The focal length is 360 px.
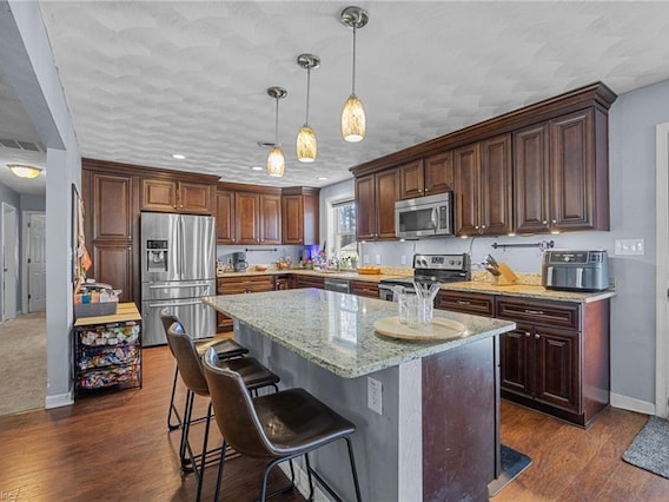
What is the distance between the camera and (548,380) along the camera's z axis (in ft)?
8.33

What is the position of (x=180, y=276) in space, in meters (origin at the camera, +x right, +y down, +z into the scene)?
(-2.05, 0.34, 4.92)

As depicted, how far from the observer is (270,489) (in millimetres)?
1870

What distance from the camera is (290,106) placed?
2.91 metres

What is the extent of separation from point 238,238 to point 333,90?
146 inches

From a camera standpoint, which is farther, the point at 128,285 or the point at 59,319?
the point at 128,285

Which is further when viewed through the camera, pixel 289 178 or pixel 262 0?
pixel 289 178

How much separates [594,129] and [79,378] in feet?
14.9

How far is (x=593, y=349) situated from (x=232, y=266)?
5.04m

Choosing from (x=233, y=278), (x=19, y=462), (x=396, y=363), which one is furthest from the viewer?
(x=233, y=278)

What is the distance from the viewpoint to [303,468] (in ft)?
6.25

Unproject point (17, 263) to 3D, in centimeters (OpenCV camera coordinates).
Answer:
(-583, 23, 688)

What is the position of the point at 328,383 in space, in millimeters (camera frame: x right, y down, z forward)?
(-28, 627, 1704)

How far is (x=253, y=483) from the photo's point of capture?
193 centimetres

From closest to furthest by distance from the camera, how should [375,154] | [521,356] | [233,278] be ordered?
[521,356], [375,154], [233,278]

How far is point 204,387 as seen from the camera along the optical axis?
169cm

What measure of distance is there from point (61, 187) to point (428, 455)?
128 inches

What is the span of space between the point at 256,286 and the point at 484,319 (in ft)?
14.2

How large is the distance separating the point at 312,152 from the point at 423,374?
1304mm

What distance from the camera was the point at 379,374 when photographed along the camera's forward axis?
4.41ft

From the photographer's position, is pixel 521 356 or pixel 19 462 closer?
pixel 19 462

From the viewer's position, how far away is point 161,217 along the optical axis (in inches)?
190

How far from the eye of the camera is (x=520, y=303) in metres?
2.70
